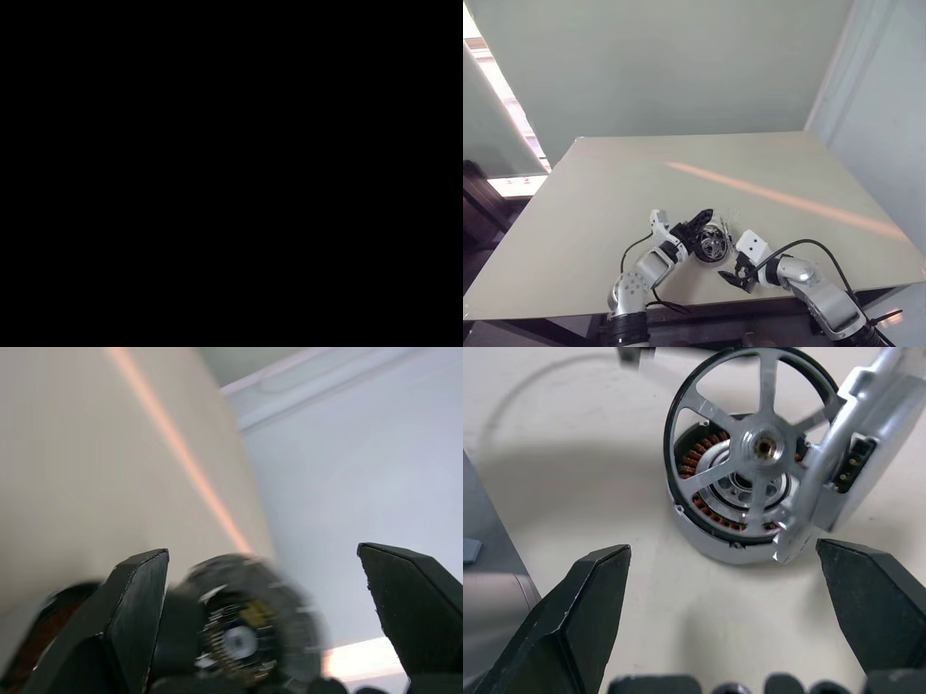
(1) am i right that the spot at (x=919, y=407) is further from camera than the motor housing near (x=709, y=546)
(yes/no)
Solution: no
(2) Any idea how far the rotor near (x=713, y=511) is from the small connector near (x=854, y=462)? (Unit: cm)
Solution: 7.9
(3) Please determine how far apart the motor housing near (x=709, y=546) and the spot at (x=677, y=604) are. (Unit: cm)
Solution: 3.8
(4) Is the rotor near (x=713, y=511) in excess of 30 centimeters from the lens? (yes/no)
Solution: no
